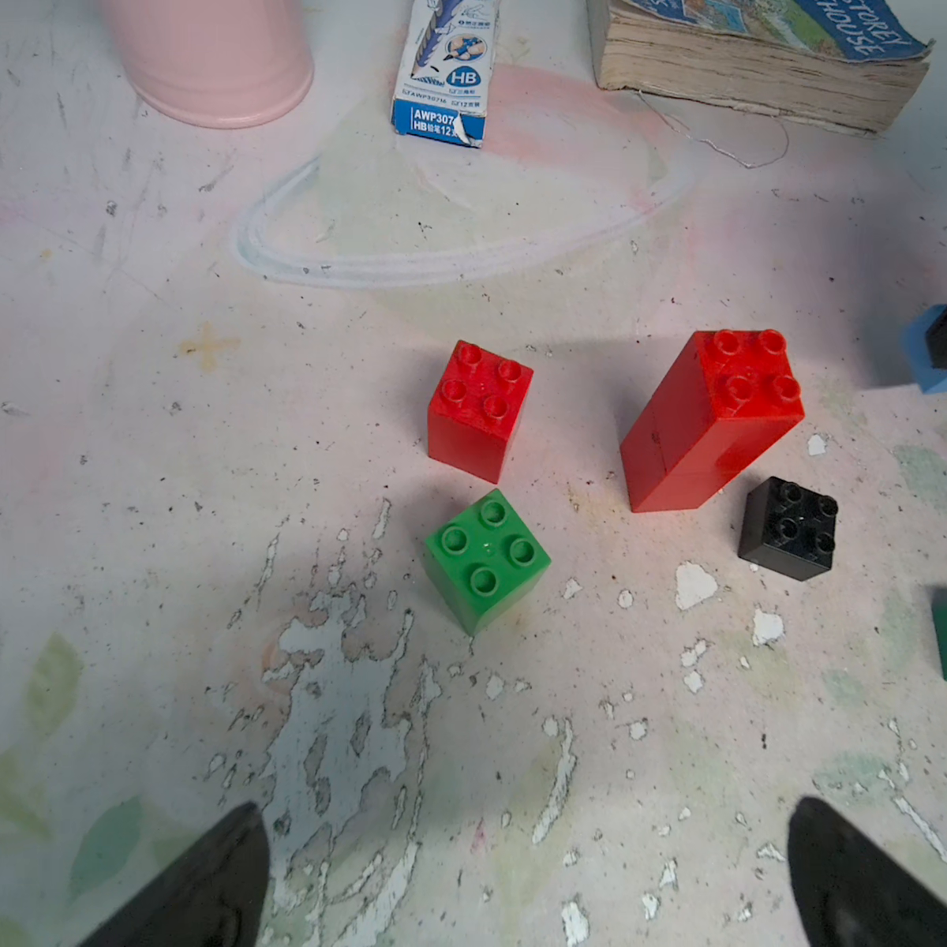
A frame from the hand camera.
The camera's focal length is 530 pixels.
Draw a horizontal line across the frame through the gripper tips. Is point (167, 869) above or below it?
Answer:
Below
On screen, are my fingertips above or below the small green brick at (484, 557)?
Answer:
Below
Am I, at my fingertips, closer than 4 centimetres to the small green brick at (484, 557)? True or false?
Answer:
False
